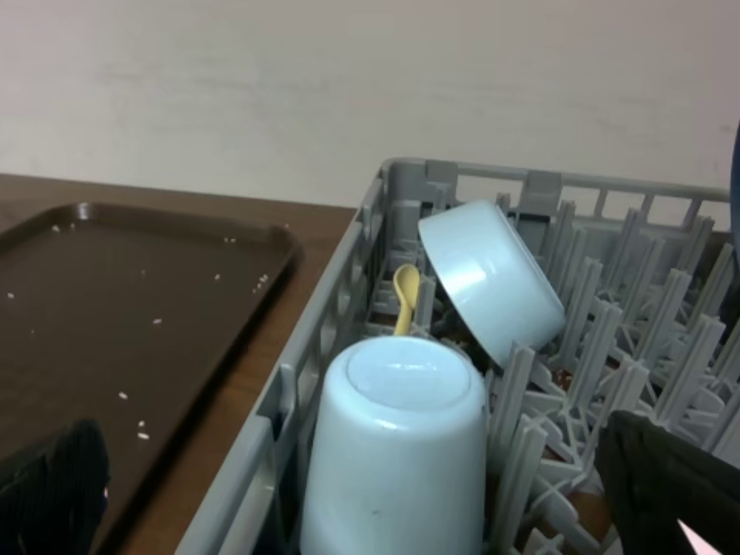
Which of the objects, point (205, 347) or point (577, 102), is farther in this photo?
point (577, 102)

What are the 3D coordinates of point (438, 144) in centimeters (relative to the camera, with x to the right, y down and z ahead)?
(7.7, -15.2, 57.3)

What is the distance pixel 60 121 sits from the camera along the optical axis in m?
0.621

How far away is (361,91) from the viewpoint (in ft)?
1.826

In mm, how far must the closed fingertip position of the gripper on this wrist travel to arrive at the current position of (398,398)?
72

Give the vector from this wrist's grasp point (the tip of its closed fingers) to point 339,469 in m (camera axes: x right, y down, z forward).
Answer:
(-0.005, 0.029, 0.071)

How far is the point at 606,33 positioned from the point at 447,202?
8.98 inches

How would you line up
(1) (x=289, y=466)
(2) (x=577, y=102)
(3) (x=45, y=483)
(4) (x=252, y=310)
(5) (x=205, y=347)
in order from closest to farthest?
(3) (x=45, y=483) → (1) (x=289, y=466) → (5) (x=205, y=347) → (4) (x=252, y=310) → (2) (x=577, y=102)

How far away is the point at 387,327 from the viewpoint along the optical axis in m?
0.390

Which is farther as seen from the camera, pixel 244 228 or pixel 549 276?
pixel 244 228

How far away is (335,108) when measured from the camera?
0.569m

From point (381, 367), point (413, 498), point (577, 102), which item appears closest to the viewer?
point (413, 498)

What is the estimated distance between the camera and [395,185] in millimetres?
488

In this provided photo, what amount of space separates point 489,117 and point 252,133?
0.904 feet

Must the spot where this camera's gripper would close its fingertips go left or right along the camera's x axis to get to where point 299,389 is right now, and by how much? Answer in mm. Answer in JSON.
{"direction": "left", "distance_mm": 27}

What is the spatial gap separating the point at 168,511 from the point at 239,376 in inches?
4.29

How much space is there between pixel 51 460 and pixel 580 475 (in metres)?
0.279

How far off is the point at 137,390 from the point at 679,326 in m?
0.416

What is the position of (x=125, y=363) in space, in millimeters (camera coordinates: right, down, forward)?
(-178, 62, 354)

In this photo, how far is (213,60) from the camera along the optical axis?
560 millimetres

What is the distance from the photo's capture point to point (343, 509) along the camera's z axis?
0.167 m

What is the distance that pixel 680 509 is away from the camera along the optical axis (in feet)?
0.228

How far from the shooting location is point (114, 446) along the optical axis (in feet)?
0.957

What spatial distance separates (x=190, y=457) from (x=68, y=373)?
122 mm

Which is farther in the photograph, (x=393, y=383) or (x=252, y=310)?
(x=252, y=310)

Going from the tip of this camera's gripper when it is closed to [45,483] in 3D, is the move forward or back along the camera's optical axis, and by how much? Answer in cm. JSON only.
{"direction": "back", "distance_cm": 1.8}

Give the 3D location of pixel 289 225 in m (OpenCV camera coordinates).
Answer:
(-0.094, -0.059, 0.573)
